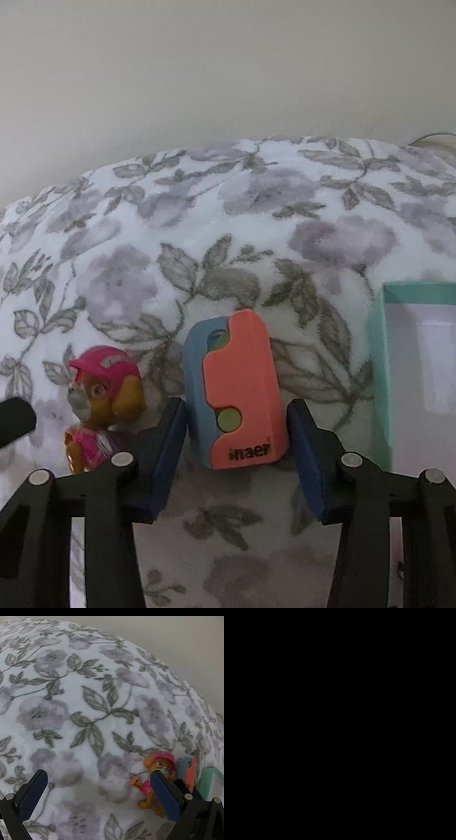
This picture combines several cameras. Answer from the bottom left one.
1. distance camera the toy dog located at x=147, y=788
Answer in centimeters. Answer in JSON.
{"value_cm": 12.7}
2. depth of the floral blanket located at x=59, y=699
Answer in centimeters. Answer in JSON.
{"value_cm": 15.5}
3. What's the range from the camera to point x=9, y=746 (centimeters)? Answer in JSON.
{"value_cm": 11.2}
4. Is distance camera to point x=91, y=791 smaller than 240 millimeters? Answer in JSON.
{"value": true}
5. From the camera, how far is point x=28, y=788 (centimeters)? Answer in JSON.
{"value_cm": 6.5}
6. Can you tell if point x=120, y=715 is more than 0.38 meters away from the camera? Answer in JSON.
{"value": false}
